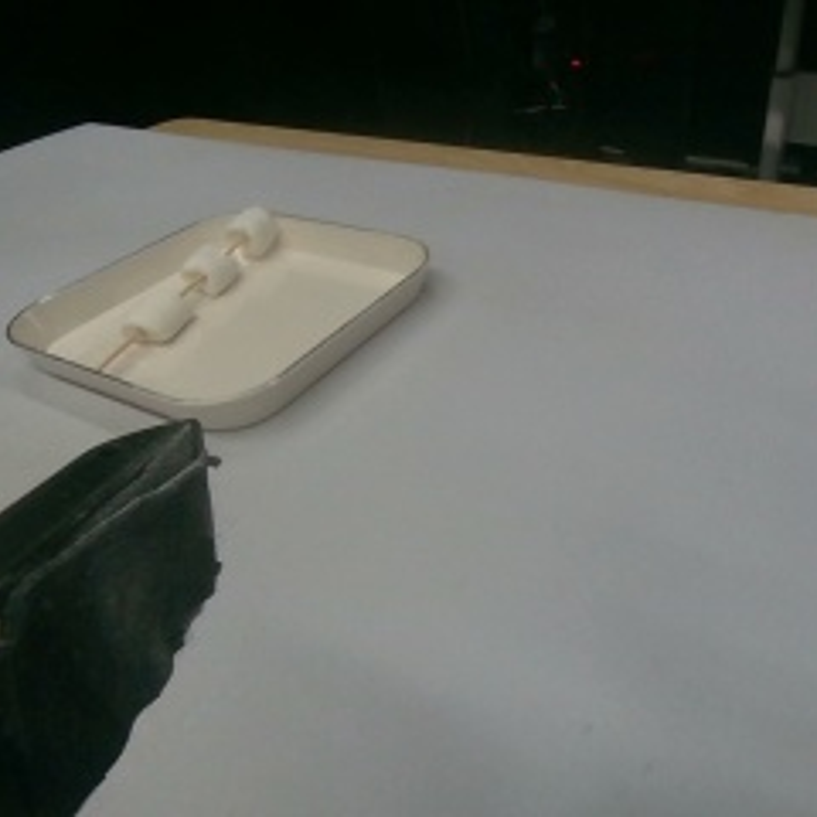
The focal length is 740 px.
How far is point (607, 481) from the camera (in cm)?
24.4
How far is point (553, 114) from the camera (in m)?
1.922
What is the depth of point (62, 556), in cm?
6.2
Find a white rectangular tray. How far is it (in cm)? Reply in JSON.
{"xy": [338, 277], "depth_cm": 37.4}
